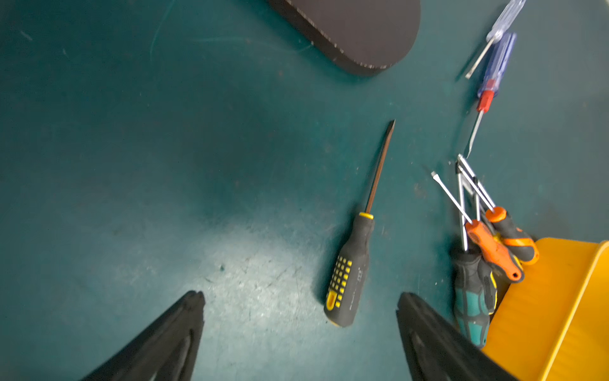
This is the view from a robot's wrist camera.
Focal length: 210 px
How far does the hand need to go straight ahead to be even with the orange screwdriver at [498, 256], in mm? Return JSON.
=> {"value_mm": 118}
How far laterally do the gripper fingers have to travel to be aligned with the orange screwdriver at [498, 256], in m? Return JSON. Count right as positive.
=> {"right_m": 0.222}
